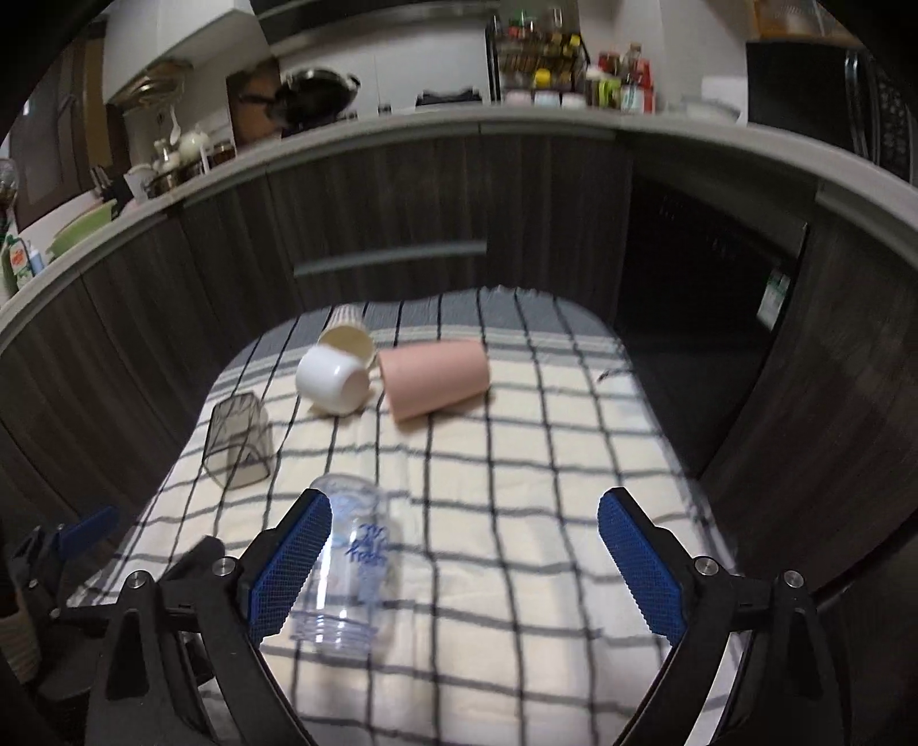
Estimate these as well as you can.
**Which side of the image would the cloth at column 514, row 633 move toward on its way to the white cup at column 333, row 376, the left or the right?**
Left.

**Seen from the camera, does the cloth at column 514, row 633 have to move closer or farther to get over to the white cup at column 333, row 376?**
Farther.

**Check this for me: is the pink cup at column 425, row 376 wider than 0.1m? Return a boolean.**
False

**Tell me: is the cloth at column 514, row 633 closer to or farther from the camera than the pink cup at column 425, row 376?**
Closer.

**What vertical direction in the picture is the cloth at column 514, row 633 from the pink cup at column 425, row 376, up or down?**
Down.

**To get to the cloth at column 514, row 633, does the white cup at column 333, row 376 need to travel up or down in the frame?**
Down.

